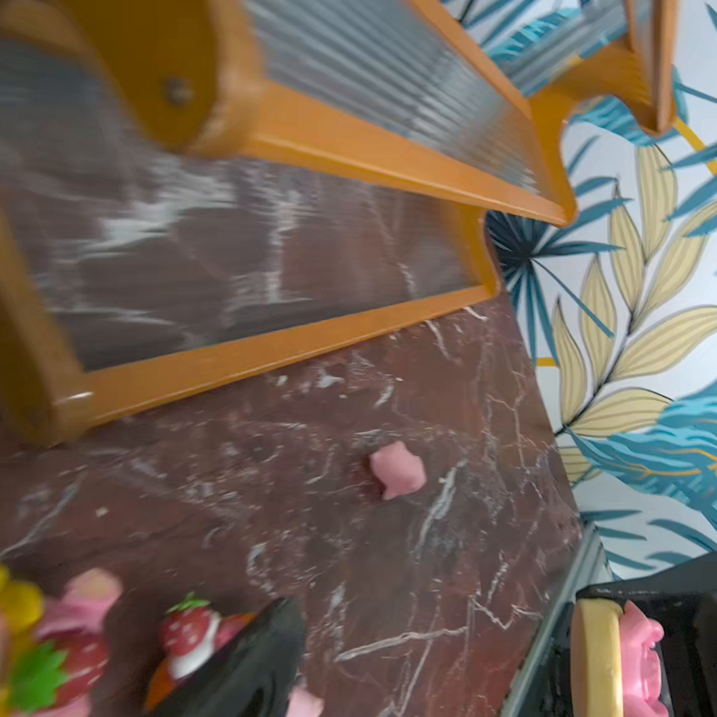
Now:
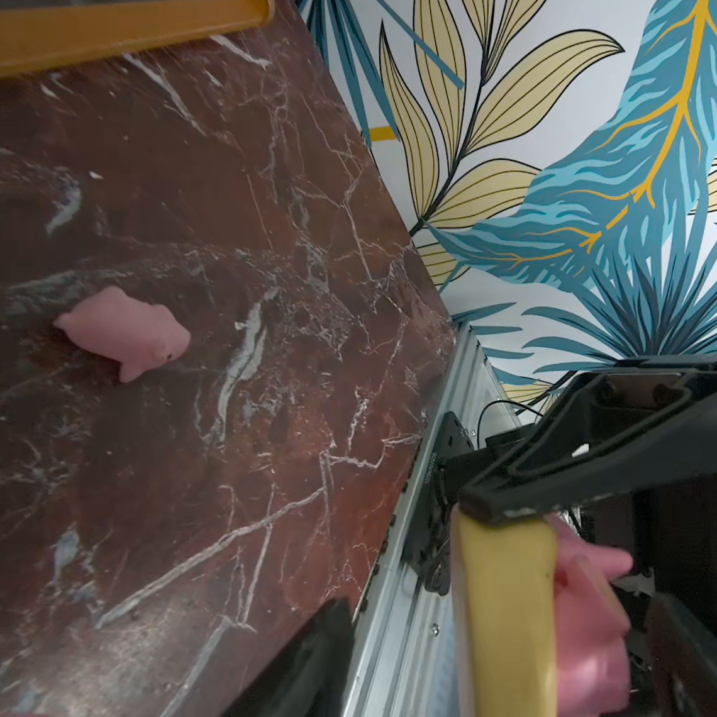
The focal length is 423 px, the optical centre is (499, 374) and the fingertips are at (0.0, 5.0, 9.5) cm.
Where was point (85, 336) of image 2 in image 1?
[379, 467]
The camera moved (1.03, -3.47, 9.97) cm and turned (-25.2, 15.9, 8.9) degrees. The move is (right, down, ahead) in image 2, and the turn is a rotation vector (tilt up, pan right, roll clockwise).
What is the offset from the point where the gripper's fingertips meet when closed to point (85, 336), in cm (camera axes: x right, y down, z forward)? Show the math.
Same point in image 1: (379, 467)
Lens distortion: small
Without the rotation = (379, 467) rotated by (25.2, -15.9, -8.9) degrees = (241, 307)
Parallax in x = 241 - 85 = 156 px
Pixels from centre = 241 - 499 = -258 px
Depth = (focal length * move right - pixels from centre * move ahead) / parallax = (423 * 1.03 - (-258) * 9.97) / 156 = (435.69 - (-2572.26)) / 156 = 3007.95 / 156 = 19.3 cm
Right of the camera = (x - centre x) * depth / focal length = (85 - 499) * 19.3 / 423 = -18.9 cm
Down from the camera = (y - centre y) * depth / focal length = (336 - 374) * 19.3 / 423 = -1.7 cm
From the fingertips = (right, down, depth) - fingertips = (-18.9, -1.7, 19.3) - (0.0, 5.0, 9.5) = (-18.9, -6.7, 9.8) cm
Would the fingertips close on that exact spot? no
